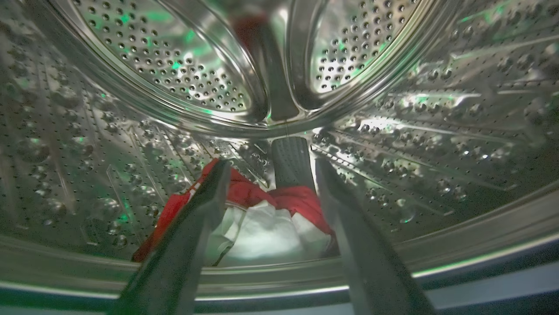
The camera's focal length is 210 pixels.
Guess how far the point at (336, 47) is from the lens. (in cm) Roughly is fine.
It's roughly 30 centimeters from the lens.
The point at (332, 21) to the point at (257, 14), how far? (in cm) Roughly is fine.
Best guess: 10 centimeters.
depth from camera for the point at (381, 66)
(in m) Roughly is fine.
About 0.31 meters.
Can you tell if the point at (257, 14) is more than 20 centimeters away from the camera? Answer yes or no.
yes
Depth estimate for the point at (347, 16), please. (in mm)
278 millimeters, roughly.
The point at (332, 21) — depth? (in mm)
The depth is 285 millimeters.
